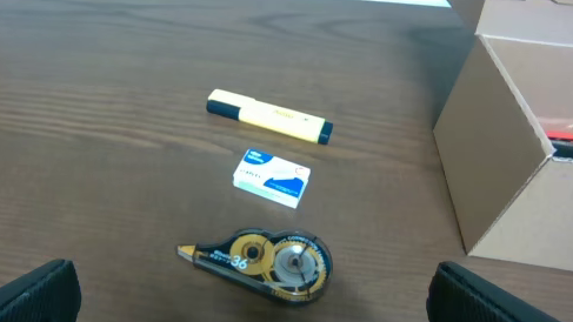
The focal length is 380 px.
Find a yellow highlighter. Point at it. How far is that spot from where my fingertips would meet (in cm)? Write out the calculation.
Where the fingertips would meet: at (247, 282), depth ≈ 9.5 cm
Yellow highlighter: at (307, 127), depth ≈ 33.6 cm
Forward = object depth − fingertip depth = 33.6 − 9.5 = 24.1 cm
Right of the fingertips ≈ 5.0 cm
Down from the fingertips ≈ -5.1 cm
Total distance = √(forward² + right² + down²) = √(24.1² + 5.0² + (-5.1)²) = 25.1 cm
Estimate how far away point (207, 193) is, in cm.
29.3
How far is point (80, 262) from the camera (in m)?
0.247
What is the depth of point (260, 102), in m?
0.353
